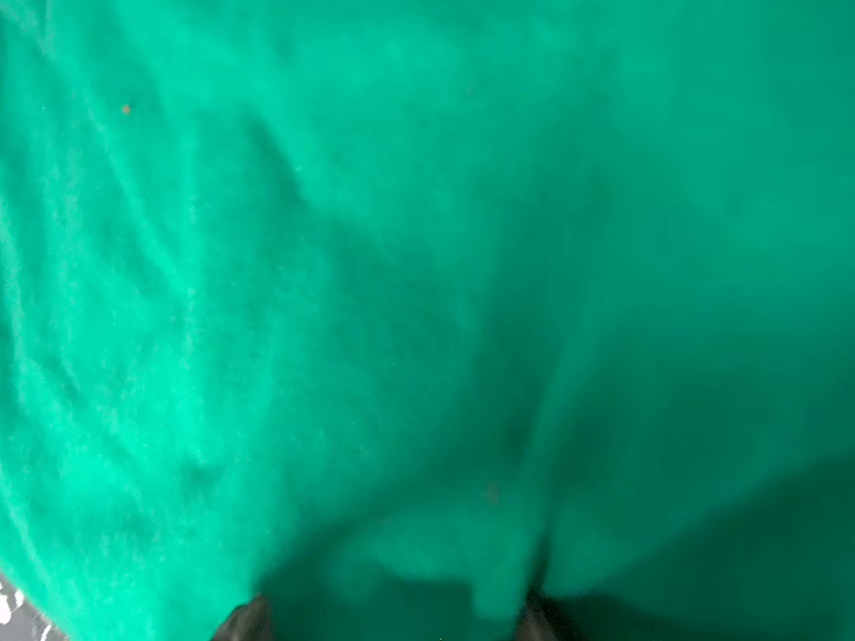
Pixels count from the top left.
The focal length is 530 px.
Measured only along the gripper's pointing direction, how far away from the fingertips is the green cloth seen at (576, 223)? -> About 0.013 m
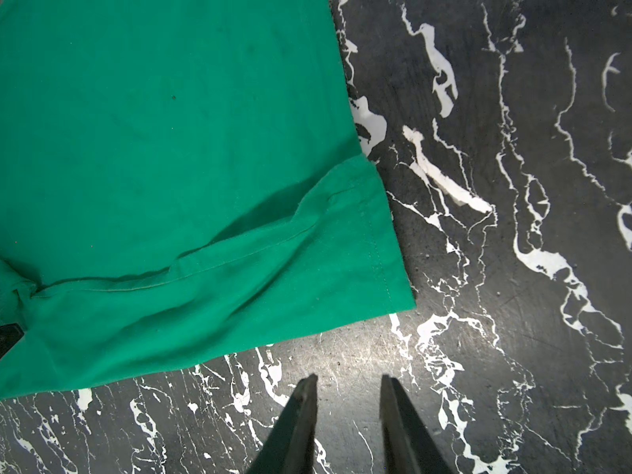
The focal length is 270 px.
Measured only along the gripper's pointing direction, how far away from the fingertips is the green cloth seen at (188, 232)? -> About 0.142 m
